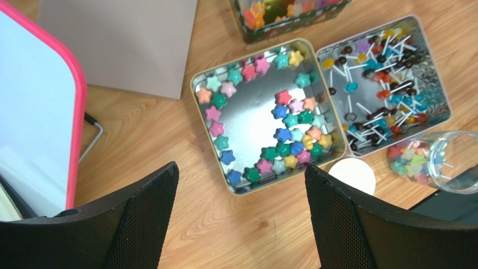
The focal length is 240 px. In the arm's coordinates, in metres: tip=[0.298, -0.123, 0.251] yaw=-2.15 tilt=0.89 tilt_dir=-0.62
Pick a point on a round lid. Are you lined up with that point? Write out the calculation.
Round lid: at (351, 170)
Going straight down, the gripper lands at: (235, 151)
Error right in the picture ≈ 0.189 m
Error up in the picture ≈ -0.030 m
Picture right, in the arm's axes = (cos(yaw), sin(yaw)) = (cos(-2.15), sin(-2.15)) = (-0.547, -0.837)
Picture up, in the arm's axes = (-sin(yaw), cos(yaw)) = (0.837, -0.547)
Move = error right × picture right + error up × picture up = 0.189 × (-0.547, -0.837) + (-0.030) × (0.837, -0.547) = (-0.128, -0.142) m
Target = tip + move = (0.298, -0.123) + (-0.128, -0.142) = (0.170, -0.265) m
Length of the move = √((-0.128)² + (-0.142)²) = 0.191 m
Lined up (within 0.02 m)? 0.191 ≥ 0.02, so no
